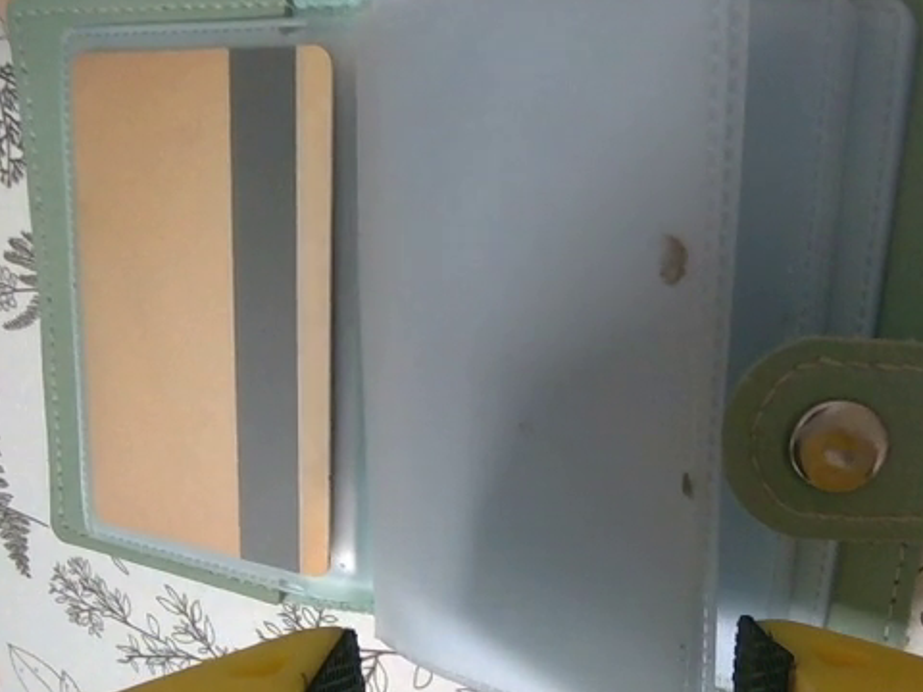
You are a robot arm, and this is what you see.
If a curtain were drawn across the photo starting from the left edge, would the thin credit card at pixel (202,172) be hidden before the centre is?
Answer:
Yes
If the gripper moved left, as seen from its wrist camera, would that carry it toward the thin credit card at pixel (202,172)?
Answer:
Yes
